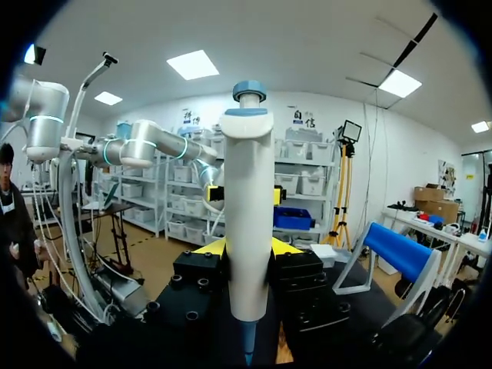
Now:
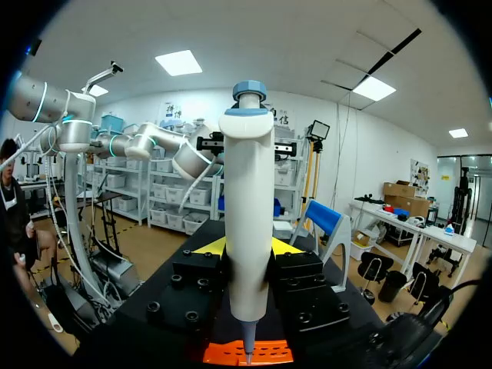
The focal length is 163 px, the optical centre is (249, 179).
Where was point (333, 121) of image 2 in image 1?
[362, 122]
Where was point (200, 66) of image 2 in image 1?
[216, 67]
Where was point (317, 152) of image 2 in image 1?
[349, 157]
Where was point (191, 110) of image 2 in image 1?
[209, 116]
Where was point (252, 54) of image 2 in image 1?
[271, 51]
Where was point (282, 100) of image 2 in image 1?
[307, 101]
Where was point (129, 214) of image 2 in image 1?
[146, 225]
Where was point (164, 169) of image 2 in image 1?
[183, 179]
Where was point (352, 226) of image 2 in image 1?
hidden
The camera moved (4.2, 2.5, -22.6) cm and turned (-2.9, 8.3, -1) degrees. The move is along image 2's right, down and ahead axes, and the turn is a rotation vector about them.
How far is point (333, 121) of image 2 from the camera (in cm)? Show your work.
Same point in image 1: (362, 122)
Lens distortion: too large to triangulate
Depth by eye ≈ 260.9 cm
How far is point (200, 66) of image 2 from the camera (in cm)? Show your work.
Same point in image 1: (216, 67)
Lens distortion: too large to triangulate
Depth by eye ≈ 195.2 cm
